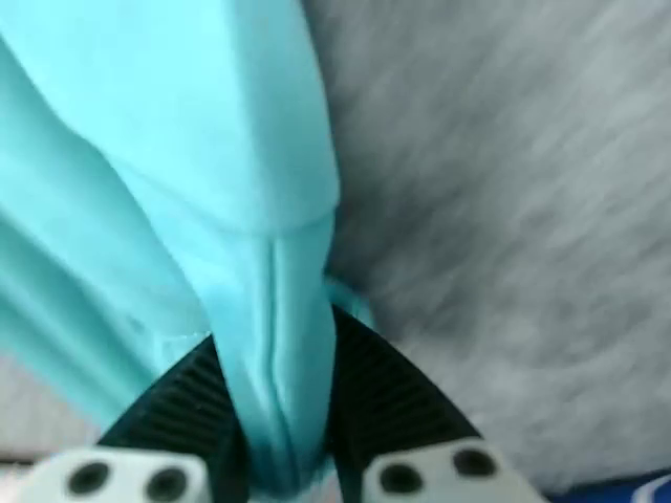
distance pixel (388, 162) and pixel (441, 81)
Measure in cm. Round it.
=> My estimate is 2 cm.
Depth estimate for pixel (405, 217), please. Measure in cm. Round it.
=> 12 cm or so.
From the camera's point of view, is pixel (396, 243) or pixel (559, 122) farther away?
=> Pixel (396, 243), by depth.
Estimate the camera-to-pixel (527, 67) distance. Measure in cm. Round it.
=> It's roughly 10 cm from the lens.
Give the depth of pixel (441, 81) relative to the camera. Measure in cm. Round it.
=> Pixel (441, 81) sits about 10 cm away.
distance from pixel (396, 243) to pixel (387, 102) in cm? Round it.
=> The distance is about 4 cm.
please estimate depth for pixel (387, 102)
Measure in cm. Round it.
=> About 11 cm.
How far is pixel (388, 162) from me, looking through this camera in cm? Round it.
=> The camera is 11 cm from pixel (388, 162).
